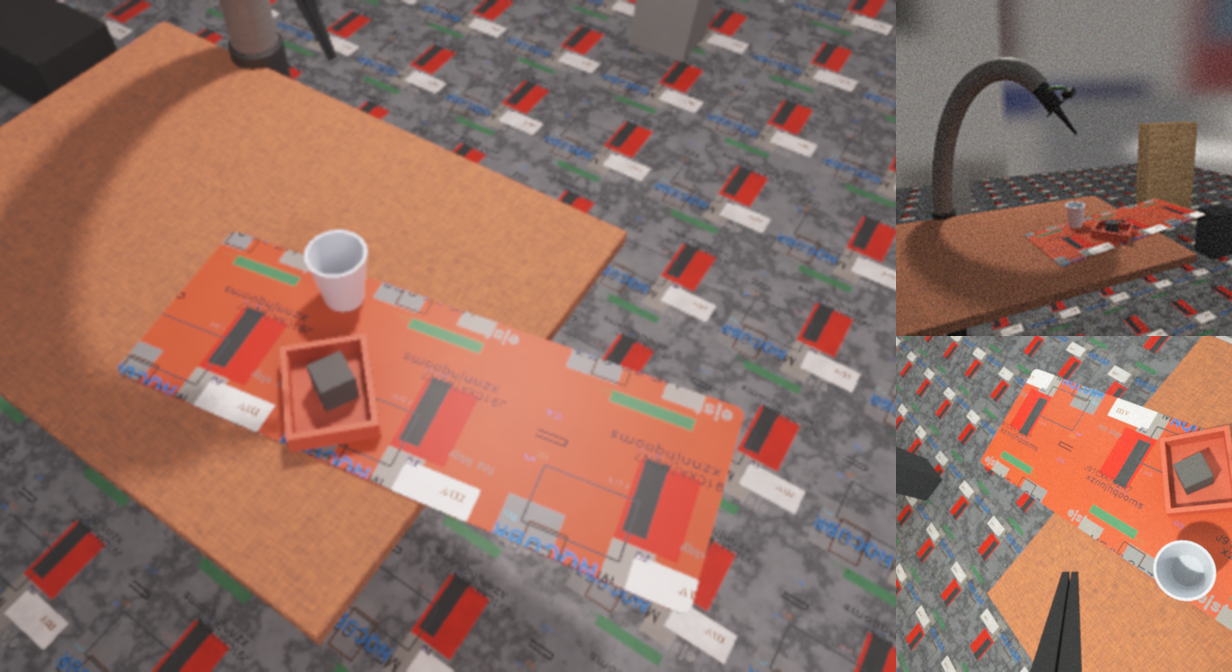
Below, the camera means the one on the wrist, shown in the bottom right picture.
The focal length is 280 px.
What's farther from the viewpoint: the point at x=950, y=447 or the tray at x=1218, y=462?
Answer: The point at x=950, y=447
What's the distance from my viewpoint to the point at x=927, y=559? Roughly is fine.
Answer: Roughly 6 ft
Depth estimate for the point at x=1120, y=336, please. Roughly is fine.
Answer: Roughly 5 ft
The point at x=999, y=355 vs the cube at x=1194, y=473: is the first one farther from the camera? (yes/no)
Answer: Yes
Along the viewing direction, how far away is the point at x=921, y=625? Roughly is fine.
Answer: Roughly 6 ft
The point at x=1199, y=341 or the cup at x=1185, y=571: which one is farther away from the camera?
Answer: The point at x=1199, y=341
